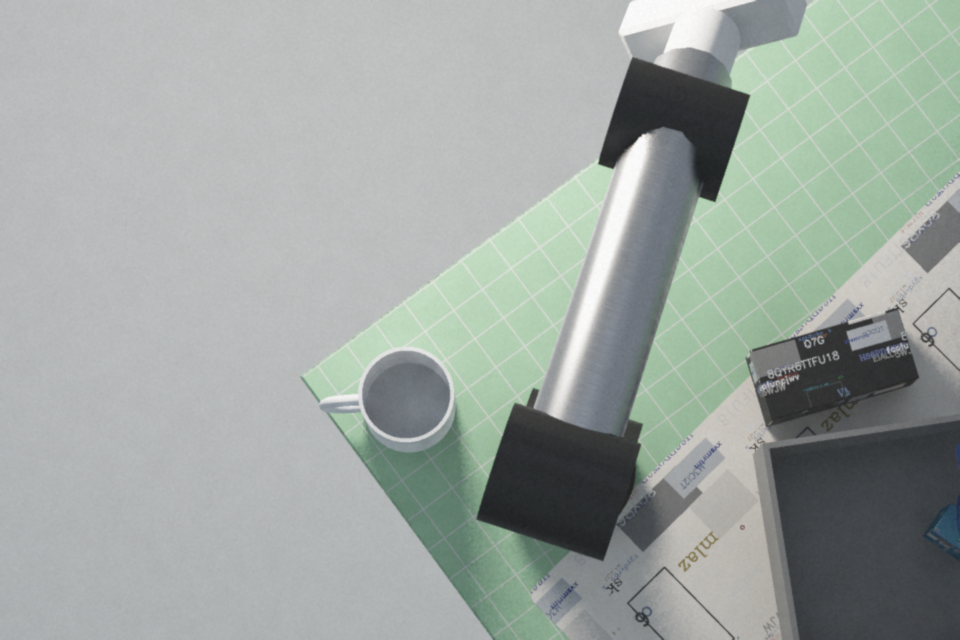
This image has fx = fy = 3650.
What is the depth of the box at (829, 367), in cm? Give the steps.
True span: about 14.1 cm
Edges: (755, 389), (909, 345)
Span in pixels = sqrt((909 - 755)^2 + (389 - 345)^2) = 160 px
Distance from the camera = focal length * true span / span in pixels = 3650 * 14.1 / 160 = 321.7 cm
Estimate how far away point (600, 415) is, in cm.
271.0
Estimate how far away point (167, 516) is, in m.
4.22
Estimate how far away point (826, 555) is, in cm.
327.3
